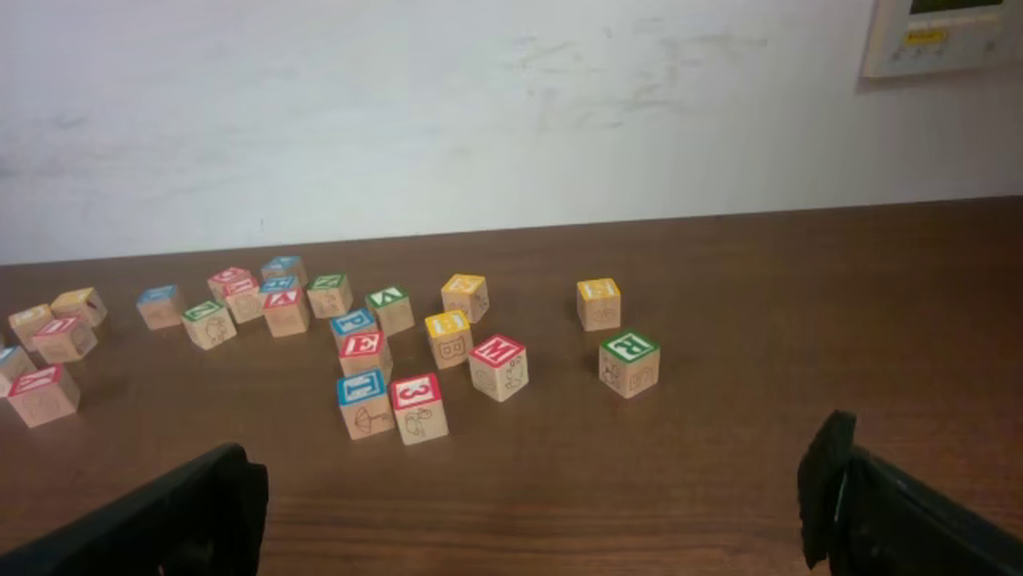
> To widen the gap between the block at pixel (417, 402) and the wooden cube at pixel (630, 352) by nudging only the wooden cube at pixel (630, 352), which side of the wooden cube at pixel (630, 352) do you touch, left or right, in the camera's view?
left
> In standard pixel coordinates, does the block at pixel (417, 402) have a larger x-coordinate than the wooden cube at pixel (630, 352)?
no
